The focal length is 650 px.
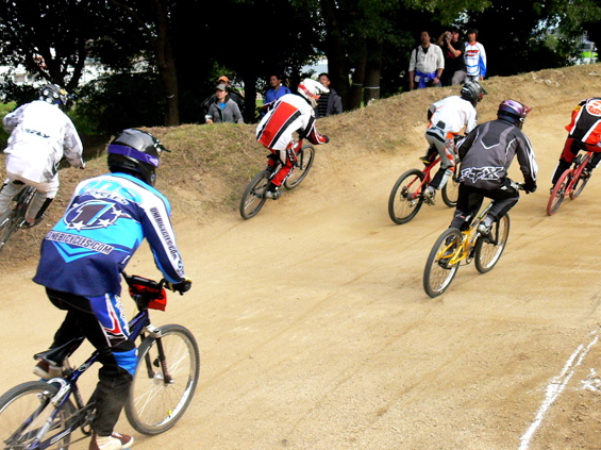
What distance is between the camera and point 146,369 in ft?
14.8

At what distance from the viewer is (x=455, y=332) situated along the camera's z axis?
6.13 metres

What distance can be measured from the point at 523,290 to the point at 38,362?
514 cm

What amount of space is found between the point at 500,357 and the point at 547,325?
2.91 ft

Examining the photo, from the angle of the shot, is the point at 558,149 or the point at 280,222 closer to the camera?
the point at 280,222

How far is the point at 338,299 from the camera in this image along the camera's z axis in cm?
718

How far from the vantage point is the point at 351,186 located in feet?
38.8

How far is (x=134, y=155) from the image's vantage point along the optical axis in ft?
13.5

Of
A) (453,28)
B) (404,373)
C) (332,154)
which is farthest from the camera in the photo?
(453,28)

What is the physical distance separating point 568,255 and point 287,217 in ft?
14.2

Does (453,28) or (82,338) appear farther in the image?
(453,28)

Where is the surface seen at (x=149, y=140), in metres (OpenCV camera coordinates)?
(-0.99, -0.55, 4.23)

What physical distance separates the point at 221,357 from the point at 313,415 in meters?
1.34

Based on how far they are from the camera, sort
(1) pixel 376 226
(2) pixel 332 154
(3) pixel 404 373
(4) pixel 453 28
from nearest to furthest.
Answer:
(3) pixel 404 373 < (1) pixel 376 226 < (2) pixel 332 154 < (4) pixel 453 28

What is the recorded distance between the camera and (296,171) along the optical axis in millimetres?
11742

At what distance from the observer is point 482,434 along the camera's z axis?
14.5 ft

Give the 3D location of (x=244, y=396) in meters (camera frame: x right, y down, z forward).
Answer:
(-0.45, 1.36, 5.20)

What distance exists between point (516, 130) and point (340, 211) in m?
4.15

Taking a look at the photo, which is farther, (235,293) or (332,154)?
(332,154)

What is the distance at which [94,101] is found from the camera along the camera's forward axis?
22370 mm

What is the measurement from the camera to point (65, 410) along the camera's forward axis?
398cm

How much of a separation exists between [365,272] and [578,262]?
2566 mm

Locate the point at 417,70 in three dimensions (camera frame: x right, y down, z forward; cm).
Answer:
(288, -380, 1593)
